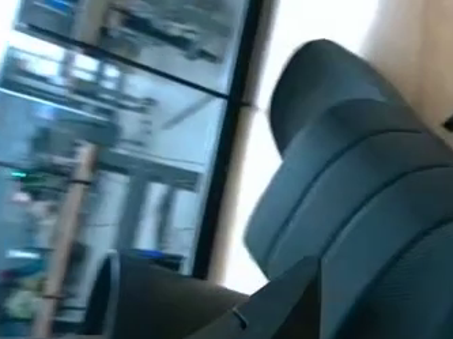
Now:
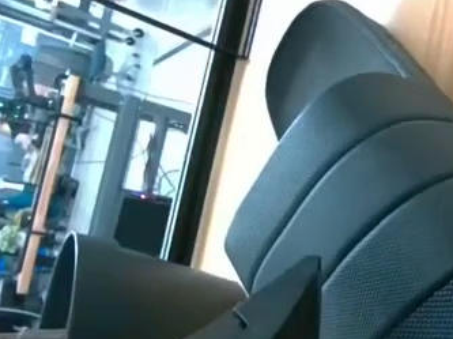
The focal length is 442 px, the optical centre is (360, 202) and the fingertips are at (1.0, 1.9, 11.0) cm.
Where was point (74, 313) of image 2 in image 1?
[115, 321]
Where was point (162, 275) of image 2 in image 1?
[186, 287]
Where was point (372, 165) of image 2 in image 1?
[355, 166]
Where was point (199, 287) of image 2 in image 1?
[215, 297]
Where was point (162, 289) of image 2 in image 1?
[186, 298]
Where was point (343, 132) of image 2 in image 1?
[333, 145]
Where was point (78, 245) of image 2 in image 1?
[118, 260]
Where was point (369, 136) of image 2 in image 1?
[353, 146]
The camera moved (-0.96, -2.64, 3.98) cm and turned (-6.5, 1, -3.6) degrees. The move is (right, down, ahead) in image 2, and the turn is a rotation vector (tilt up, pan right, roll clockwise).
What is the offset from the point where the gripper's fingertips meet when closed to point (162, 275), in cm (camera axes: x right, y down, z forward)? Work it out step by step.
In image 1: (186, 287)
Lens distortion: small
Without the rotation = (186, 287) rotated by (6.5, -1, 3.6) degrees = (176, 225)
Shift in y = 225 - 275 = -50 px
Pixels from centre = 225 - 202 = 23 px
Depth = (focal length · move down - pixels from centre · move ahead) / shift = (442 · (-2.64) - 23 · 3.98) / (-50) = (-1166.88 - 91.54) / (-50) = -1258.42 / (-50) = 25.2 cm
Right of the camera = (x - centre x) · depth / focal length = (162 - 360) · 25.2 / 442 = -11.3 cm
Down from the camera = (y - centre y) · depth / focal length = (275 - 202) · 25.2 / 442 = 4.2 cm
Offset = (right, down, depth) - fingertips = (-11.3, 4.2, 25.2) - (1.0, 1.9, 11.0) = (-12.3, 2.3, 14.2) cm
Is that point where the fingertips would close? no
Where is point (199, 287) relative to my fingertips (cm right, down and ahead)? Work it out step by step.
In image 1: (215, 297)
Lens distortion: small
Without the rotation = (215, 297) rotated by (6.5, -1, 3.6) degrees = (205, 237)
Shift in y = 237 - 287 = -50 px
Pixels from centre = 237 - 202 = 35 px
Depth = (focal length · move down - pixels from centre · move ahead) / shift = (442 · (-2.64) - 35 · 3.98) / (-50) = (-1166.88 - 139.3) / (-50) = -1306.18 / (-50) = 26.1 cm
Right of the camera = (x - centre x) · depth / focal length = (199 - 360) · 26.1 / 442 = -9.5 cm
Down from the camera = (y - centre y) · depth / focal length = (287 - 202) · 26.1 / 442 = 5.0 cm
Offset = (right, down, depth) - fingertips = (-9.5, 5.0, 26.1) - (1.0, 1.9, 11.0) = (-10.5, 3.1, 15.1) cm
Is that point where the fingertips would close? no
